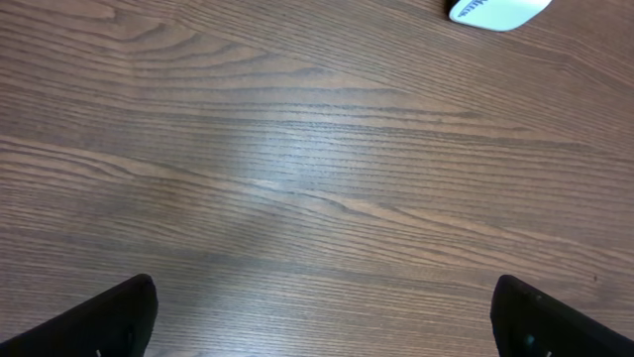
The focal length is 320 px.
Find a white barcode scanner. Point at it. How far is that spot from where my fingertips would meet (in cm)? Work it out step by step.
Where the fingertips would meet: at (315, 293), depth ~ 9.5 cm
White barcode scanner: at (498, 15), depth ~ 32.8 cm
Ahead = object depth - fingertip depth = 32.8 - 9.5 = 23.3 cm
Right of the fingertips ~ 18.7 cm
Down from the fingertips ~ -20.2 cm
Straight-line distance = sqrt(ahead**2 + right**2 + down**2) = sqrt(23.3**2 + 18.7**2 + (-20.2)**2) = 36.1 cm
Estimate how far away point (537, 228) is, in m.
0.385
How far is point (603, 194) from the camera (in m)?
0.410
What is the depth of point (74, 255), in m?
0.265
